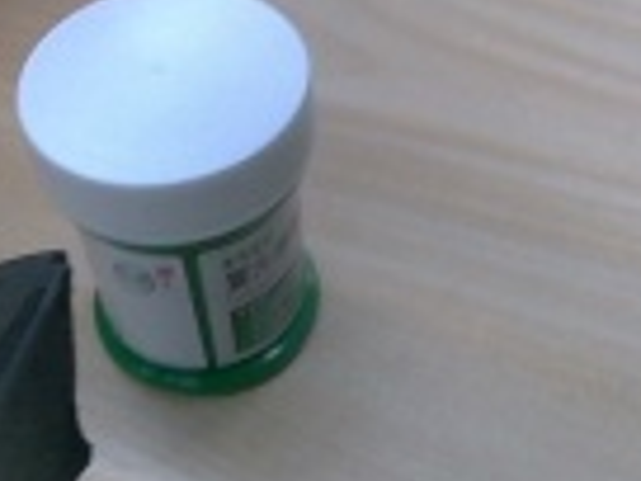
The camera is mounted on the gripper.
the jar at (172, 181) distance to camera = 0.124 m
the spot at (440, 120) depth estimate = 0.205 m
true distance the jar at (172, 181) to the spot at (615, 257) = 0.092 m
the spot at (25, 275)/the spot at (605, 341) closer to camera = the spot at (25, 275)
